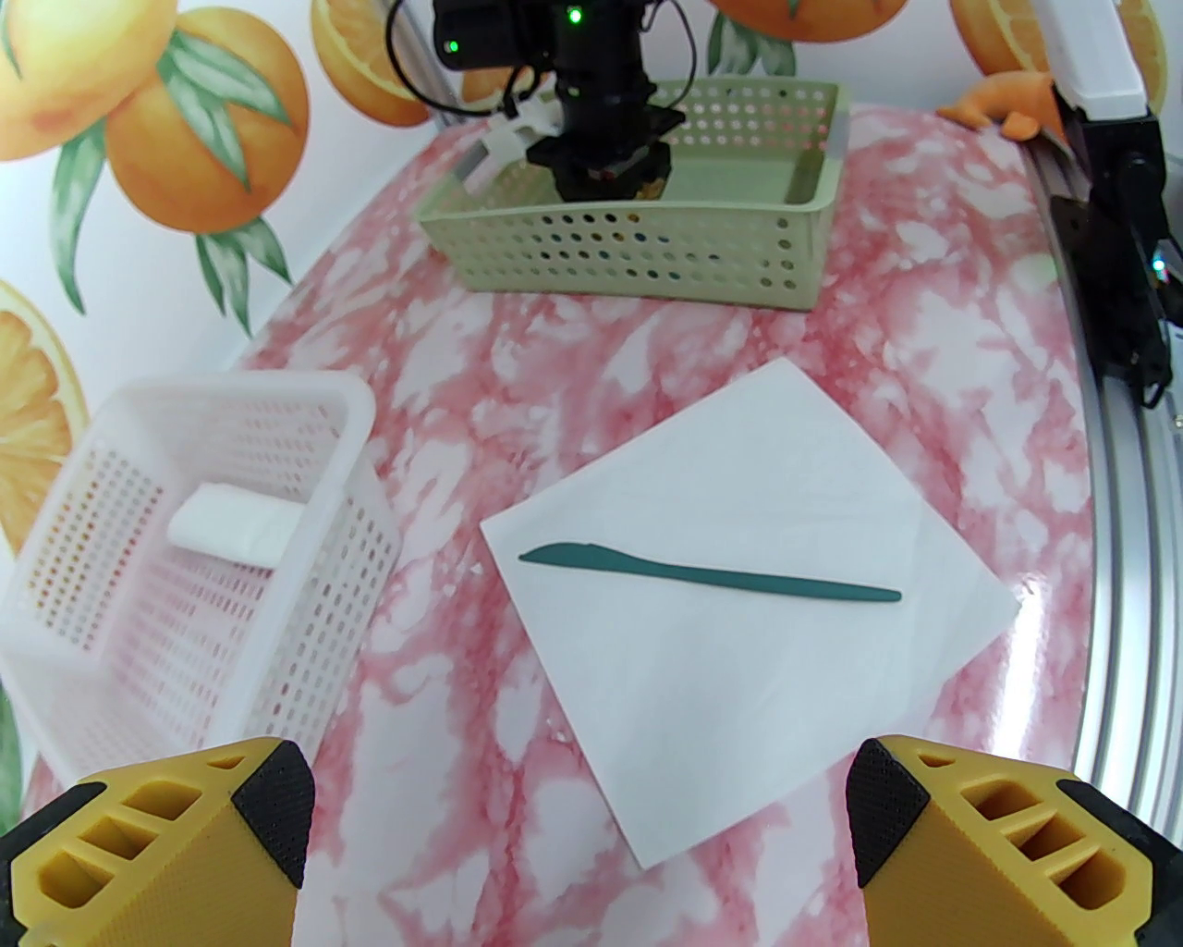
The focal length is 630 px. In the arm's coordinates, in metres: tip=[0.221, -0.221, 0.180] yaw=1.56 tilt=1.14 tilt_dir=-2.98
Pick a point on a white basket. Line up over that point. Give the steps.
White basket: at (141, 649)
Where the gripper would land: (693, 822)
Gap right in the image: about -0.392 m
Gap up in the image: about 0.107 m
Image right, in the arm's axes = (cos(yaw), sin(yaw)) = (cos(1.56), sin(1.56)) = (0.011, 1.000)
Image up, in the arm's axes = (-sin(yaw), cos(yaw)) = (-1.000, 0.011)
Move = gap right * image right + gap up * image up = -0.392 * (0.011, 1.000) + 0.107 * (-1.000, 0.011) = (-0.111, -0.391) m
New position = tip + move = (0.221, -0.221) + (-0.111, -0.391) = (0.110, -0.612) m
Distance to move = sqrt((-0.111)^2 + (-0.391)^2) = 0.406 m
Lined up already (within 0.02 m)? 0.406 >= 0.02, so no
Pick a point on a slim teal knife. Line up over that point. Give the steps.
Slim teal knife: at (593, 557)
Where the gripper would land: (693, 822)
Gap right in the image: about -0.036 m
Gap up in the image: about 0.135 m
Image right, in the arm's axes = (cos(yaw), sin(yaw)) = (cos(1.56), sin(1.56)) = (0.011, 1.000)
Image up, in the arm's axes = (-sin(yaw), cos(yaw)) = (-1.000, 0.011)
Move = gap right * image right + gap up * image up = -0.036 * (0.011, 1.000) + 0.135 * (-1.000, 0.011) = (-0.135, -0.035) m
New position = tip + move = (0.221, -0.221) + (-0.135, -0.035) = (0.086, -0.256) m
Distance to move = sqrt((-0.135)^2 + (-0.035)^2) = 0.139 m
Lined up already (within 0.02 m)? 0.139 >= 0.02, so no
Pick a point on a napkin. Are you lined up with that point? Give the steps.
Napkin: at (704, 702)
Where the gripper would land: (693, 822)
Gap right in the image: about 0.009 m
Gap up in the image: about 0.053 m
Image right, in the arm's axes = (cos(yaw), sin(yaw)) = (cos(1.56), sin(1.56)) = (0.011, 1.000)
Image up, in the arm's axes = (-sin(yaw), cos(yaw)) = (-1.000, 0.011)
Move = gap right * image right + gap up * image up = 0.009 * (0.011, 1.000) + 0.053 * (-1.000, 0.011) = (-0.053, 0.010) m
New position = tip + move = (0.221, -0.221) + (-0.053, 0.010) = (0.168, -0.211) m
Distance to move = sqrt((-0.053)^2 + 0.010^2) = 0.054 m
Lined up (within 0.02 m)? 0.054 >= 0.02, so no
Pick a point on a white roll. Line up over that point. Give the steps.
White roll: at (236, 524)
Where the gripper would land: (693, 822)
Gap right in the image: about -0.272 m
Gap up in the image: about 0.183 m
Image right, in the arm's axes = (cos(yaw), sin(yaw)) = (cos(1.56), sin(1.56)) = (0.011, 1.000)
Image up, in the arm's axes = (-sin(yaw), cos(yaw)) = (-1.000, 0.011)
Move = gap right * image right + gap up * image up = -0.272 * (0.011, 1.000) + 0.183 * (-1.000, 0.011) = (-0.186, -0.270) m
New position = tip + move = (0.221, -0.221) + (-0.186, -0.270) = (0.035, -0.491) m
Distance to move = sqrt((-0.186)^2 + (-0.270)^2) = 0.328 m
Lined up already (within 0.02 m)? 0.328 >= 0.02, so no
